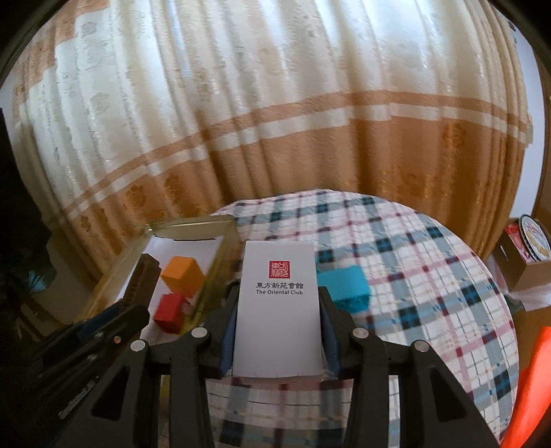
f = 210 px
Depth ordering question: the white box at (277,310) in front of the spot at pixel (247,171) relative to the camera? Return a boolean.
True
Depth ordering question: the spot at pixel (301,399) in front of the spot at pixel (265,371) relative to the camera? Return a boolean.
False
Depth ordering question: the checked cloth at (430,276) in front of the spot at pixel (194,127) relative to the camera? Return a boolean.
True
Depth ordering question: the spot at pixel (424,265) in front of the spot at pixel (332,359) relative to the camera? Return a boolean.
False
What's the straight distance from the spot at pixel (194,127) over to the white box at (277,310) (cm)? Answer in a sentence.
The Euclidean distance from the spot at pixel (194,127) to the white box at (277,310) measures 45.5 centimeters.
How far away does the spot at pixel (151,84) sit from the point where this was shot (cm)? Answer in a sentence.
The camera depth at the spot at pixel (151,84) is 36.1 centimeters.
